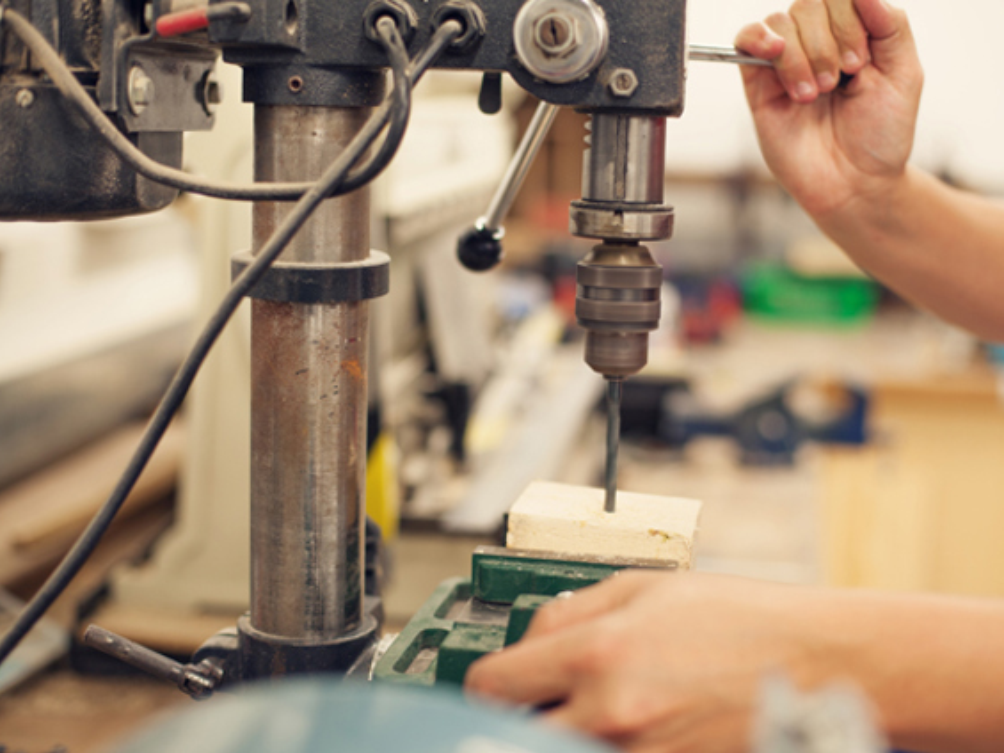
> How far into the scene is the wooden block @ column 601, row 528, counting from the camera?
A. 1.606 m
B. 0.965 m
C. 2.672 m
B
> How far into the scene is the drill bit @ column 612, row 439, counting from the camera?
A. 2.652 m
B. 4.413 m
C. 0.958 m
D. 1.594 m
C
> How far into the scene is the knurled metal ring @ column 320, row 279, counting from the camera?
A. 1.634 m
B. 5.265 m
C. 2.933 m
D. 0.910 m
D
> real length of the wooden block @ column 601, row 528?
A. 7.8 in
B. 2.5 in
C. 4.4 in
C
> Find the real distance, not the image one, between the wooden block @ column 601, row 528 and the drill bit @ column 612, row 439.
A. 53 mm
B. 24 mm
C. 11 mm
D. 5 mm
A
